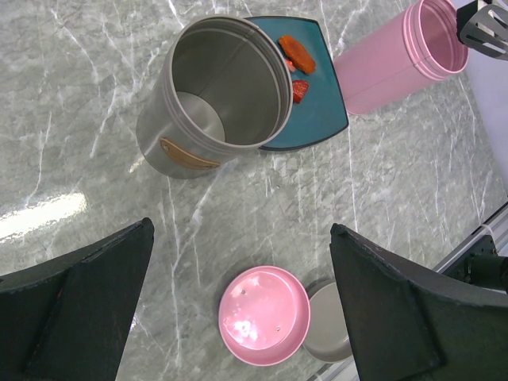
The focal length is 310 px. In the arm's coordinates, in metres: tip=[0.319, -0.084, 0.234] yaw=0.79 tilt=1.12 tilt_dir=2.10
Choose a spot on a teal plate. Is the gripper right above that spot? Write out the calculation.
Teal plate: pixel (316, 119)
Going straight down, the gripper lands at: (156, 238)
Offset right in the image: about 0.211 m
Offset up in the image: about 0.175 m
Image right, in the arm's axes = (cos(yaw), sin(yaw)) = (cos(0.79), sin(0.79)) = (0.704, 0.710)
Image up, in the arm's axes = (-sin(yaw), cos(yaw)) = (-0.710, 0.704)
Move = offset right * image right + offset up * image up = 0.211 * (0.704, 0.710) + 0.175 * (-0.710, 0.704) = (0.024, 0.273) m
Target = tip + move = (0.319, -0.084) + (0.024, 0.273) = (0.343, 0.189) m
Distance to move = sqrt(0.024^2 + 0.273^2) = 0.274 m
Lined up (within 0.02 m)? 0.274 >= 0.02, so no
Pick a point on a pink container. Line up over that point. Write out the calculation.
Pink container: pixel (415, 51)
Going straight down, the gripper lands at: (156, 238)
Offset right in the image: about 0.276 m
Offset up in the image: about 0.234 m
Image right, in the arm's axes = (cos(yaw), sin(yaw)) = (cos(0.79), sin(0.79)) = (0.704, 0.710)
Image up, in the arm's axes = (-sin(yaw), cos(yaw)) = (-0.710, 0.704)
Move = offset right * image right + offset up * image up = 0.276 * (0.704, 0.710) + 0.234 * (-0.710, 0.704) = (0.028, 0.361) m
Target = tip + move = (0.319, -0.084) + (0.028, 0.361) = (0.347, 0.277) m
Distance to move = sqrt(0.028^2 + 0.361^2) = 0.362 m
Lined up before the move (within 0.02 m)? 0.362 >= 0.02, so no
